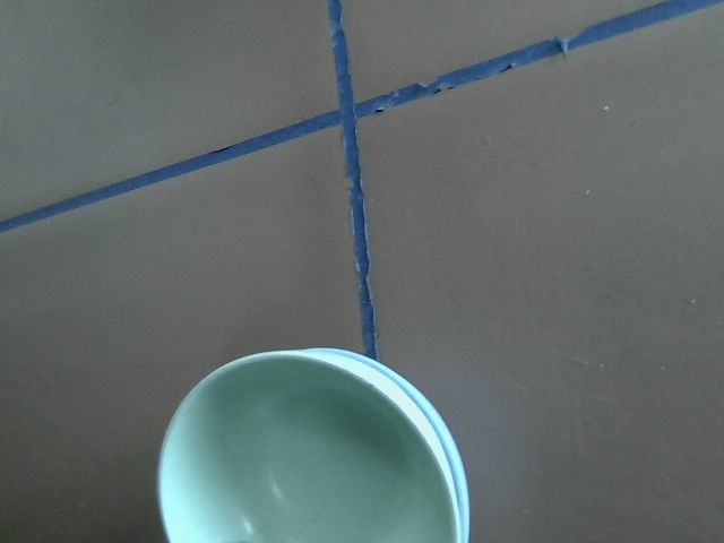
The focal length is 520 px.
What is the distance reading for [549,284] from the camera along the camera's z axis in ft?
0.88

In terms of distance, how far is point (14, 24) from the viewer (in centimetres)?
49.4

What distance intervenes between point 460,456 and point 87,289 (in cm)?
30.3

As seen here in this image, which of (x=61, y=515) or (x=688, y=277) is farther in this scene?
(x=61, y=515)

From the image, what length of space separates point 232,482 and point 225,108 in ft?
0.81

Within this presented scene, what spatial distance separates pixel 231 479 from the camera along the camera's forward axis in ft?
0.90

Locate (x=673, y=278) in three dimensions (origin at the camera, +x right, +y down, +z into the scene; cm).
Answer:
(14.6, 0.4, 24.6)

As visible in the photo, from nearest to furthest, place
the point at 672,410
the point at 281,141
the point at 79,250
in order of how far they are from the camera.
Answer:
the point at 672,410, the point at 281,141, the point at 79,250

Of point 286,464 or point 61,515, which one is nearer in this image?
point 286,464

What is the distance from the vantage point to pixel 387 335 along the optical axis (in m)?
0.30

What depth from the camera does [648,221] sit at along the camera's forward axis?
253 millimetres

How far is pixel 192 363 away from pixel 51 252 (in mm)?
175

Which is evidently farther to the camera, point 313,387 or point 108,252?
point 108,252

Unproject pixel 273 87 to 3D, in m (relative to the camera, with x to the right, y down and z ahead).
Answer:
(-0.061, -0.124, 0.356)

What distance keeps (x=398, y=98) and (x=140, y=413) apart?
0.27 metres

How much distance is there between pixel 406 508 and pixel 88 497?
244 millimetres

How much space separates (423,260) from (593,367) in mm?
102

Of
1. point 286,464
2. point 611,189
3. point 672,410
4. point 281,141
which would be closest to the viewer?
point 672,410

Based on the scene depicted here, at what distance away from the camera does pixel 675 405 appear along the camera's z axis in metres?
0.24

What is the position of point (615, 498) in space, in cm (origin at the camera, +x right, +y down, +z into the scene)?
(11.7, 10.6, 24.2)

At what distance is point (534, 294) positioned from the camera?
269mm

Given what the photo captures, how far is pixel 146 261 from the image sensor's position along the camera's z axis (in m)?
0.38

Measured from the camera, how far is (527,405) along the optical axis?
263 millimetres
